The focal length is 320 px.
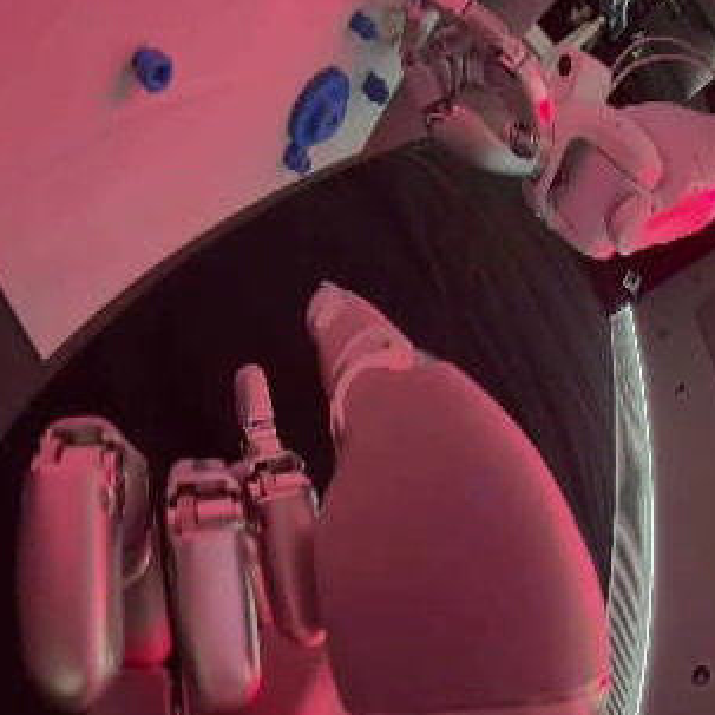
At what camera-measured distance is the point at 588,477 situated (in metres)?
1.01

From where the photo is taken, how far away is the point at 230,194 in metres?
0.24

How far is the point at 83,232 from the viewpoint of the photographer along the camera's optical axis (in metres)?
0.13

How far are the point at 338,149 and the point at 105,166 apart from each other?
272 millimetres

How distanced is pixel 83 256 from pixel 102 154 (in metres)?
0.05

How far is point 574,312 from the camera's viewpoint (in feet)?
4.99

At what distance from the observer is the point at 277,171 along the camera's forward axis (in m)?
0.27

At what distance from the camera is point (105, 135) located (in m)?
0.10

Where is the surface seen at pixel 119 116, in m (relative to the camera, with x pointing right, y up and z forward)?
(-0.101, 0.090, 0.104)

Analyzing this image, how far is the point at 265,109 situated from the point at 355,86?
11.2 cm

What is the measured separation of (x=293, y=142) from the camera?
9.95 inches

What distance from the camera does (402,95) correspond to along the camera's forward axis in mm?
361

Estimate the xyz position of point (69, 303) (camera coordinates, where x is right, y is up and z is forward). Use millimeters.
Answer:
(-171, 35, 144)

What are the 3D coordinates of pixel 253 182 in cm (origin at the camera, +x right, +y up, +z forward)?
(-8.7, 12.3, 25.5)

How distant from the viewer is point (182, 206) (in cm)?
19.5
